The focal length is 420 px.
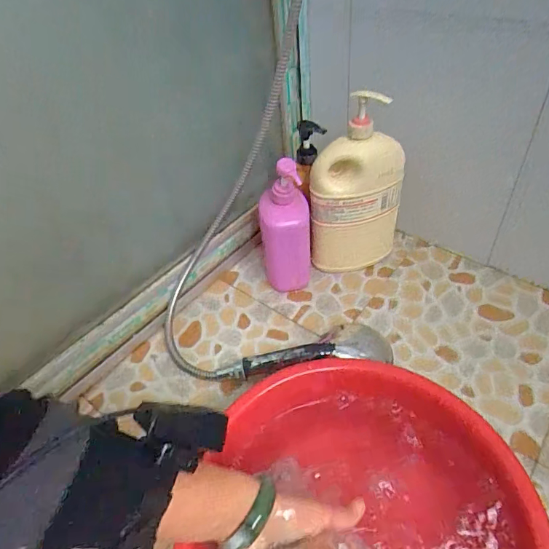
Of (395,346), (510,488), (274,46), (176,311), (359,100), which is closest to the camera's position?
(510,488)

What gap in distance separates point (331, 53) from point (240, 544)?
87.6 cm

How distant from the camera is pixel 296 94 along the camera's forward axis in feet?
2.827

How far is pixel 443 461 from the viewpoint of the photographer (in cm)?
47.5

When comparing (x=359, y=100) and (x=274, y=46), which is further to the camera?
(x=274, y=46)

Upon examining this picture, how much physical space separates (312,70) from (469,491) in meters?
0.804

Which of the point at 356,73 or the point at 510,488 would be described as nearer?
the point at 510,488

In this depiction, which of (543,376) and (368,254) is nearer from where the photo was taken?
(543,376)

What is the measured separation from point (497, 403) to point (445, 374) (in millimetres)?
78

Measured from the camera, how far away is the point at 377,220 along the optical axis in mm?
747

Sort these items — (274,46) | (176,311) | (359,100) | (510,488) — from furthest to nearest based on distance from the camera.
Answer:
(274,46) → (176,311) → (359,100) → (510,488)

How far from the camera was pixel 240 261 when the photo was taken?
0.866 m

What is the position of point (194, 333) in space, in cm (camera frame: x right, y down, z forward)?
(-14.4, 10.5, 76.0)

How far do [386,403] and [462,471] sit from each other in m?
0.105

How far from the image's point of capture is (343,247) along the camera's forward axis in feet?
2.579

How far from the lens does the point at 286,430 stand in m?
0.541

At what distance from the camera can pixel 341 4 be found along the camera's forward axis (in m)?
0.752

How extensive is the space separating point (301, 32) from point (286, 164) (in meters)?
0.317

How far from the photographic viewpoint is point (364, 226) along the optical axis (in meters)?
0.750

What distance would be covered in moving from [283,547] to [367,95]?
55.6cm

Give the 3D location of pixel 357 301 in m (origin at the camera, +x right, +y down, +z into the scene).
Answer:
(0.150, 0.049, 0.763)

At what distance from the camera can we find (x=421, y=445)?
0.490 metres

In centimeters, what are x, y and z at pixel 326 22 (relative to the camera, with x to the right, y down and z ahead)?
(9.6, -46.5, 78.1)
